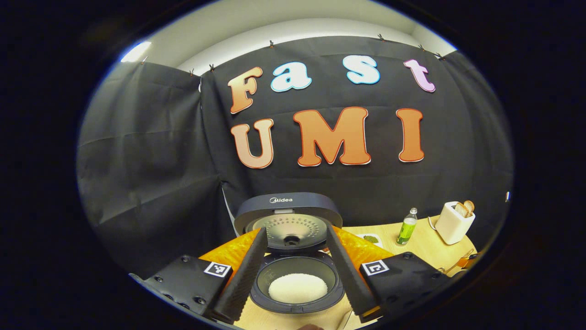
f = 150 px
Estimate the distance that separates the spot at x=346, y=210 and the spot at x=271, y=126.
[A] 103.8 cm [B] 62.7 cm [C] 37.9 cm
B
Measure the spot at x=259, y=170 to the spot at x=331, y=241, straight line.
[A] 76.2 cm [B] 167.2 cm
A
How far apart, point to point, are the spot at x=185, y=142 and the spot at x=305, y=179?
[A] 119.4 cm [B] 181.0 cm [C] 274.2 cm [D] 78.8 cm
D
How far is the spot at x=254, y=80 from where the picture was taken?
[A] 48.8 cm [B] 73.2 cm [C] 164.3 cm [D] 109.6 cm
B
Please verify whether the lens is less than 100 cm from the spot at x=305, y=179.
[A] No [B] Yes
B
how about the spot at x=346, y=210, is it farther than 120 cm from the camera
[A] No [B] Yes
A
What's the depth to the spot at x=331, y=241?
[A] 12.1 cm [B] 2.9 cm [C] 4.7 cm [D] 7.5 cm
A
